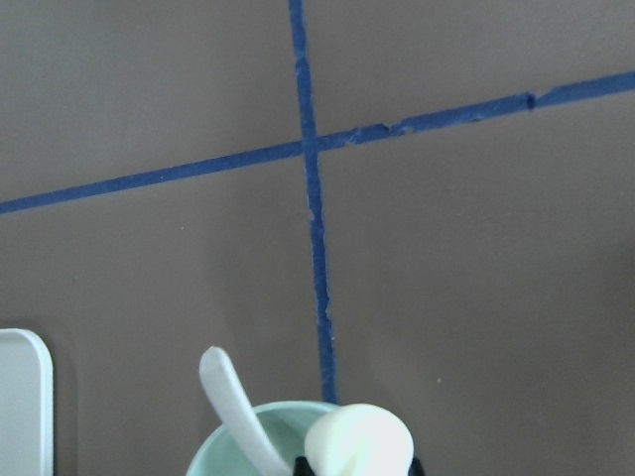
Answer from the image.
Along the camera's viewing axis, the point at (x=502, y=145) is 0.248 m out.
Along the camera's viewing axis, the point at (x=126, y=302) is 0.328 m out.
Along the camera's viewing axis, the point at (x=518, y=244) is 0.241 m out.
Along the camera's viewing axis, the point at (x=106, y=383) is 0.328 m out.
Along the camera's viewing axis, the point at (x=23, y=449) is 0.343 m out.
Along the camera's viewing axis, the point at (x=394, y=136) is 0.270 m out.
